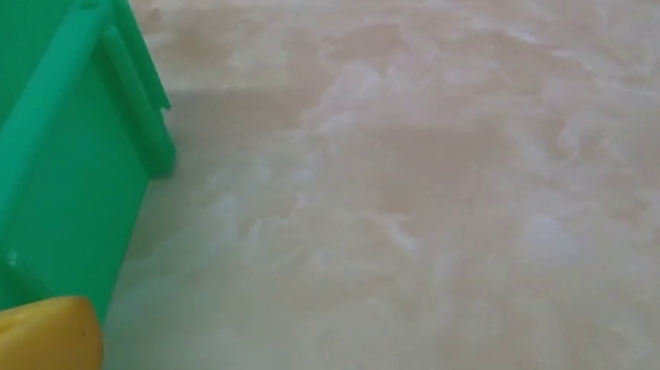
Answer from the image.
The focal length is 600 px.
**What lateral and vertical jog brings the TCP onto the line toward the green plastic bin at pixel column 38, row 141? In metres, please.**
Left: 0.082 meters, up: 0.005 meters

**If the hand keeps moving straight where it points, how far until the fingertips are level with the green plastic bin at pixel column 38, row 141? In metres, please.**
0.052 meters

